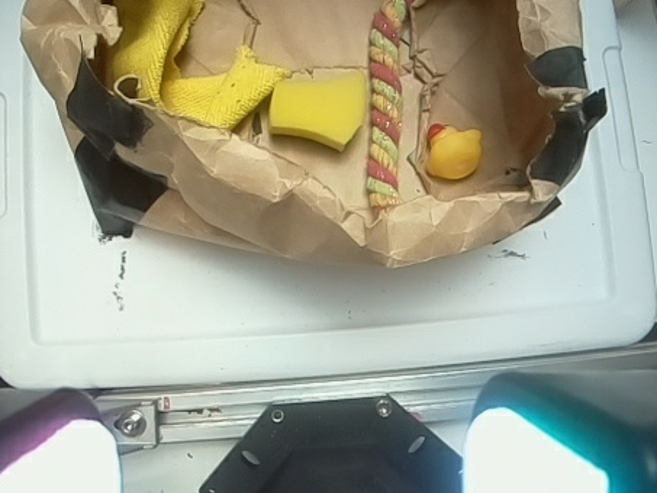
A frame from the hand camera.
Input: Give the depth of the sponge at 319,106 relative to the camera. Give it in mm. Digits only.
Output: 303
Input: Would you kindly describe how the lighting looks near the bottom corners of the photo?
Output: Both bottom corners have very bright, overexposed glowing areas, tinted purple on the left and teal on the right.
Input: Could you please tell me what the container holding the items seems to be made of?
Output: Crumpled brown paper
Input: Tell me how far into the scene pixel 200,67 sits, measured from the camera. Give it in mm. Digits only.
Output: 312
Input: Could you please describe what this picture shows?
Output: A brown paper container with black tape on it sits on a white plastic surface and holds a yellow cloth, a yellow sponge, a colourful twisted stick and a yellow rubber duck, with parts of a gripper visible at the bottom.
